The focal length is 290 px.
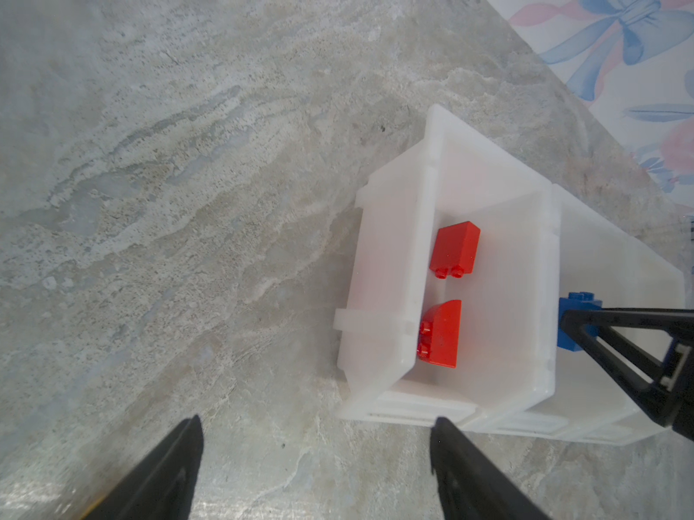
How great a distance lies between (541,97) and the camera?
406 mm

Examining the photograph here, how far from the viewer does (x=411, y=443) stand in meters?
0.243

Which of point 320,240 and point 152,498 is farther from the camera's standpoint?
point 320,240

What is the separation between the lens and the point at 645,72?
44.3 cm

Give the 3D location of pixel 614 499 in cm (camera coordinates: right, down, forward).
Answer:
(32.7, 27.7, 39.2)

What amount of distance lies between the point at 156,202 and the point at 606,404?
371 mm

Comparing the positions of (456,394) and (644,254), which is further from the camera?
(644,254)

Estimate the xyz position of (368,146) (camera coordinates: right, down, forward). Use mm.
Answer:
(17, -90, 253)

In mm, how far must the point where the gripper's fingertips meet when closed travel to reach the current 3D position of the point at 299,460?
128

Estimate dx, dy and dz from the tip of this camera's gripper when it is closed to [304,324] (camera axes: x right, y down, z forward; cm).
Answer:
(-2.0, -0.9, 11.4)

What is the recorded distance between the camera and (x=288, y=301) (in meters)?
0.202

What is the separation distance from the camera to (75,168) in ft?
0.482

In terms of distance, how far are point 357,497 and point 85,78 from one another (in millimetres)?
310

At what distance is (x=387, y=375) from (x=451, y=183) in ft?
0.496

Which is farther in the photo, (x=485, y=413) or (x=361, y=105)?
(x=361, y=105)

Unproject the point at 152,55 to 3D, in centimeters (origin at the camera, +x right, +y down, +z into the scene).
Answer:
(-12.2, -12.0, 17.4)

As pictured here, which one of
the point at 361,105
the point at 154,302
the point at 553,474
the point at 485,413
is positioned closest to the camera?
the point at 154,302

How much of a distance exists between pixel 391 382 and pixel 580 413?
0.734 feet

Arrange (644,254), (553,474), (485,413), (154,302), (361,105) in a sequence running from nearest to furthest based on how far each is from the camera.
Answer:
(154,302) < (485,413) < (361,105) < (644,254) < (553,474)

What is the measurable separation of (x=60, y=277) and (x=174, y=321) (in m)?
0.060

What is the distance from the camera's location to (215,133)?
0.619 feet

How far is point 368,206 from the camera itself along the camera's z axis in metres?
0.229

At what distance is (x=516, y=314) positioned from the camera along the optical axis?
0.217 meters

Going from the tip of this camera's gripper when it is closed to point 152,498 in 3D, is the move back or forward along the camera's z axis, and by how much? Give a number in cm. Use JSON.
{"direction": "back", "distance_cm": 3.1}

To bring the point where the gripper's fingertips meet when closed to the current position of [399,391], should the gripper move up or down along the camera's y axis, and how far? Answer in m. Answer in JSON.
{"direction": "down", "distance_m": 0.027}

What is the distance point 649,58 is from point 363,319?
528 mm

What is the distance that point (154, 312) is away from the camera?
159mm
